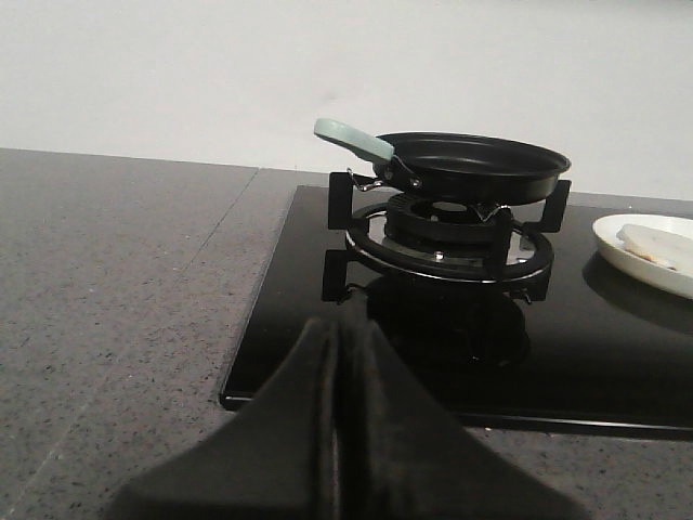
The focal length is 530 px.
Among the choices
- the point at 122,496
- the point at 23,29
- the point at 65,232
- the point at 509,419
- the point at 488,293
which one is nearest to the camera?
the point at 122,496

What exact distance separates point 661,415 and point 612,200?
0.506m

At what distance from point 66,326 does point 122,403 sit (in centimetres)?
8.8

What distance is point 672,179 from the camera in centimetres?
73.5

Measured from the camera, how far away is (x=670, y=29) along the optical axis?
2.199 ft

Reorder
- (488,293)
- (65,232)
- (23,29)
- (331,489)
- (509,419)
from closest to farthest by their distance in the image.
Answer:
(331,489) → (509,419) → (488,293) → (65,232) → (23,29)

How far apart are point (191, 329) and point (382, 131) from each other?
1.526ft

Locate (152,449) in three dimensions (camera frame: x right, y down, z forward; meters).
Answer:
(-0.082, 0.090, 0.225)

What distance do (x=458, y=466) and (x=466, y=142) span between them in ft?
1.562

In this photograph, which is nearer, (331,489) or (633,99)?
(331,489)

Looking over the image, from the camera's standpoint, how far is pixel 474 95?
2.289 feet

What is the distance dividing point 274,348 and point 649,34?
2.119 ft

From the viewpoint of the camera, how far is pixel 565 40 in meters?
0.675

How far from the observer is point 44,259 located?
15.69 inches

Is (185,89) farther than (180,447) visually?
Yes

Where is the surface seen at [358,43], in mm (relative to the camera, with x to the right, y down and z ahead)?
(15, -243, 676)

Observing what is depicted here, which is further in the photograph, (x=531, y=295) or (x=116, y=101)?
(x=116, y=101)

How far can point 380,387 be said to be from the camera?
8.9 cm

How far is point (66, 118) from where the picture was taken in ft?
2.320

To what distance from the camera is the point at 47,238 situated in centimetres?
43.6

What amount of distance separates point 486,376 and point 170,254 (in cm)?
26.4

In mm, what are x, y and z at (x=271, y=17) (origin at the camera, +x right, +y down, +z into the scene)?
(-95, -271, 665)

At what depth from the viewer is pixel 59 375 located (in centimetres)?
26.8
